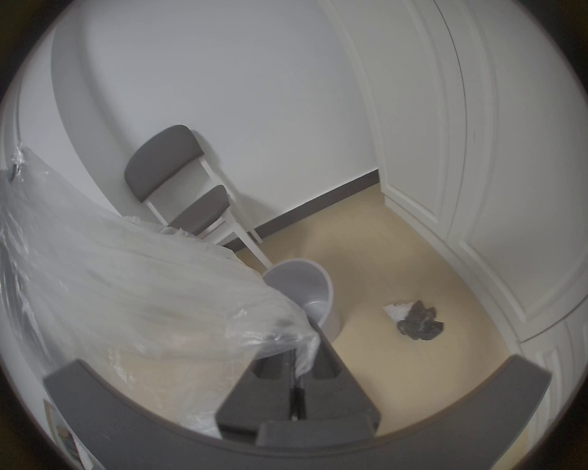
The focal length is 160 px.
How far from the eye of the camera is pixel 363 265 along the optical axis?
586 millimetres

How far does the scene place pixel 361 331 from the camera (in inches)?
16.76

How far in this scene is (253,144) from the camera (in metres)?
0.67

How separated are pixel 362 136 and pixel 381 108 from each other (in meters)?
0.36

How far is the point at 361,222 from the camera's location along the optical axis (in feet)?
2.46

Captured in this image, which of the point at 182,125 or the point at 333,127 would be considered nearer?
the point at 182,125

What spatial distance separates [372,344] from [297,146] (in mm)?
853

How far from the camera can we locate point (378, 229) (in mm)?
674

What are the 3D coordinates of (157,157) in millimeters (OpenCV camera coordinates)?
(-593, -340, 509)

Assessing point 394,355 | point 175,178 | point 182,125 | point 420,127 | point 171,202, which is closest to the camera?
point 420,127

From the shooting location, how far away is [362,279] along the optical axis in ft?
1.80

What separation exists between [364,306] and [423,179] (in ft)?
1.48

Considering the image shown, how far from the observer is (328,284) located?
1.098 feet

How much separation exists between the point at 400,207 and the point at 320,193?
438mm

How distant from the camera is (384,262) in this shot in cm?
55.2

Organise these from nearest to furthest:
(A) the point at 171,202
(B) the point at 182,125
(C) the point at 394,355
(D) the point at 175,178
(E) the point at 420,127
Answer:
1. (E) the point at 420,127
2. (C) the point at 394,355
3. (B) the point at 182,125
4. (D) the point at 175,178
5. (A) the point at 171,202

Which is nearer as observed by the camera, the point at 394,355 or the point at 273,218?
the point at 394,355

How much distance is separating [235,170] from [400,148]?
713mm

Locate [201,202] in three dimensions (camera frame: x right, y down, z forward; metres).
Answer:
(-0.352, -0.127, 0.549)

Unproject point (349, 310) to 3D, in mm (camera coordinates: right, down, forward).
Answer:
(191, 253, 492)

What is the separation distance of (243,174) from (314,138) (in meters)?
0.40

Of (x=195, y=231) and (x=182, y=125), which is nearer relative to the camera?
(x=195, y=231)

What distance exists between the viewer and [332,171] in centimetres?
81.9
